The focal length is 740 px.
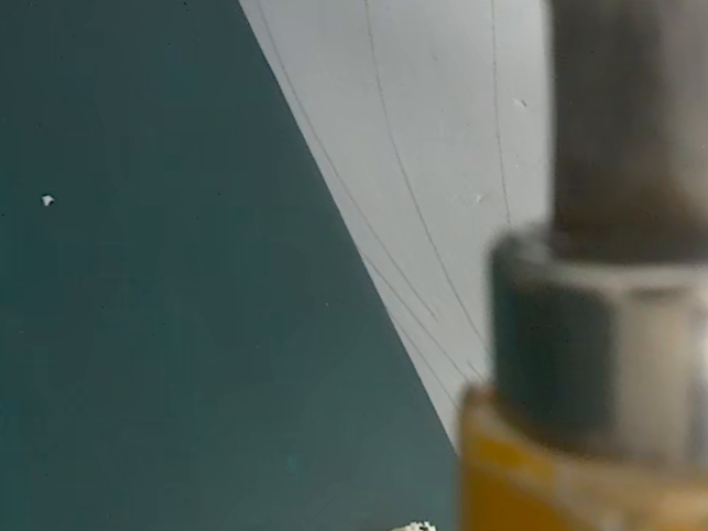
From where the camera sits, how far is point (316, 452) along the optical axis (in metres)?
0.434

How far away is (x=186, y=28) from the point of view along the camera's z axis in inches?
20.19

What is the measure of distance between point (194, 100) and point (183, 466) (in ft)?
0.709

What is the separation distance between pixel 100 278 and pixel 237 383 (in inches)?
3.08

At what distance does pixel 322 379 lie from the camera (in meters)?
0.472

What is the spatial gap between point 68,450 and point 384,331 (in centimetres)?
30.7

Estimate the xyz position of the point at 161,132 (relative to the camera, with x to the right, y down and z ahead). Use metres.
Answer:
(-0.087, -0.060, 0.439)

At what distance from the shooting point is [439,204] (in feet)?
1.997

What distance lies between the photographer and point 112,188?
1.269 feet

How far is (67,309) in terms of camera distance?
1.084 feet

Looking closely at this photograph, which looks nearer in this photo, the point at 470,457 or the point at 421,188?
the point at 470,457

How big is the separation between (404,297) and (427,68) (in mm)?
168

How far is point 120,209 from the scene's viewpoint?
384 mm

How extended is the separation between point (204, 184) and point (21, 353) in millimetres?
167

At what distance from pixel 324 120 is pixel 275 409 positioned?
0.267 m

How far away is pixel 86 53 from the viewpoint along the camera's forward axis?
16.31 inches

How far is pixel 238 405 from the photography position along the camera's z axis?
39.4cm

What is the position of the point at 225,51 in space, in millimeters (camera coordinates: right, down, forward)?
(-70, -125, 545)

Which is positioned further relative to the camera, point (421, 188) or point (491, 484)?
point (421, 188)

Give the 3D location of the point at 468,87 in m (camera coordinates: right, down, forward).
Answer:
(0.090, -0.126, 0.586)
